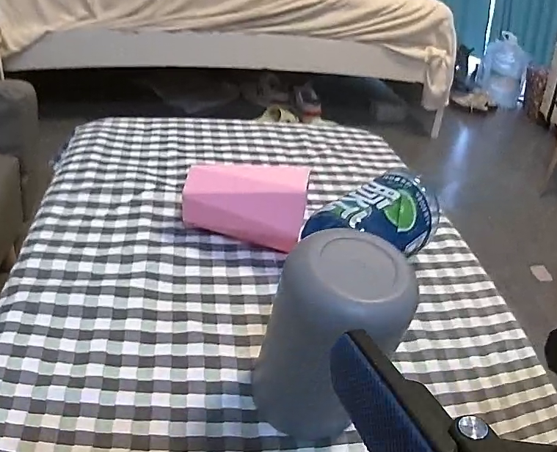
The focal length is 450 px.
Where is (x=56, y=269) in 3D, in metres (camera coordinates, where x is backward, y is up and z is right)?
(-0.304, -0.034, -0.162)

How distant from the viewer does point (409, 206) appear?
33.9 cm

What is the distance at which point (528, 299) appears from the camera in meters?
1.188

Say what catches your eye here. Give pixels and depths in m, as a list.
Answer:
- checked tablecloth [162,435]: 0.222 m

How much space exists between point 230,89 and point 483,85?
1911 millimetres

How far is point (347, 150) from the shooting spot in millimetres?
548

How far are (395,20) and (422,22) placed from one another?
0.425ft

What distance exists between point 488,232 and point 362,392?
151.5 cm

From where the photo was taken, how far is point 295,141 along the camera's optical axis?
21.68 inches

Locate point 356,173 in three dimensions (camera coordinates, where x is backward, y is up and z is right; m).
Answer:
(-0.506, 0.058, 0.090)

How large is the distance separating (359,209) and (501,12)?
3.964 m

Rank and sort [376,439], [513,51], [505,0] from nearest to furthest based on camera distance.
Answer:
[376,439] < [513,51] < [505,0]

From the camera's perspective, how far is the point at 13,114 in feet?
2.598

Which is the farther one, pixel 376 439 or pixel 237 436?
pixel 237 436

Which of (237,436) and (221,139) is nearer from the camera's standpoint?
(237,436)

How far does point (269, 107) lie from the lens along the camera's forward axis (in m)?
1.910

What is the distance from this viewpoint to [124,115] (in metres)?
1.723

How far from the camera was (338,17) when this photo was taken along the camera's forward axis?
1.598 m
